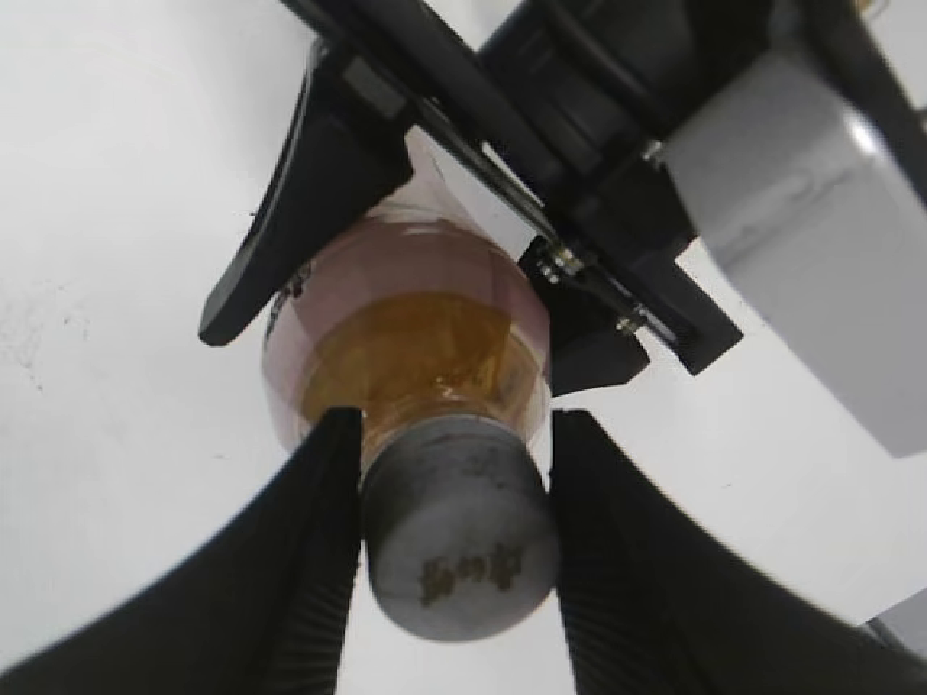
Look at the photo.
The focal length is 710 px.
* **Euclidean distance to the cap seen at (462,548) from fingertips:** 0.028 m.
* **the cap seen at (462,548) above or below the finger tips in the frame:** Below.
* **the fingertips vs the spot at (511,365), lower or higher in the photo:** Lower.
